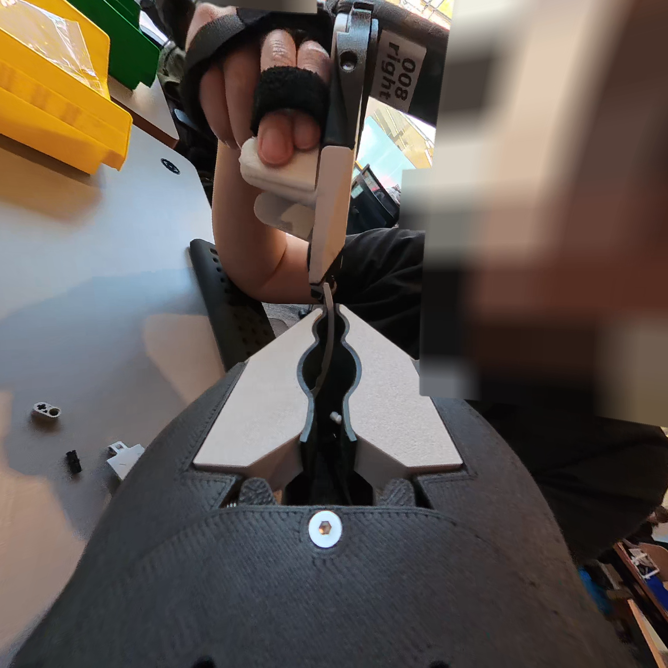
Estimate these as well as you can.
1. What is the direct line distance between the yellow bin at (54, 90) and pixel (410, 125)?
approx. 5345mm
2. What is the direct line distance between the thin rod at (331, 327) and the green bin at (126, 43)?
approx. 795mm
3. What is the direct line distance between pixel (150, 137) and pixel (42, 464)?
approx. 603mm
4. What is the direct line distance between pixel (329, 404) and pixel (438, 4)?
approx. 5799mm
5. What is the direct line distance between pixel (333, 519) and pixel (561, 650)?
approx. 35mm
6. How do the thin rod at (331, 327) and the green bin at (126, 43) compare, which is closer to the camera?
the thin rod
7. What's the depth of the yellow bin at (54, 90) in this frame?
approx. 284mm
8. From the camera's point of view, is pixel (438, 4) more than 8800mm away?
nope
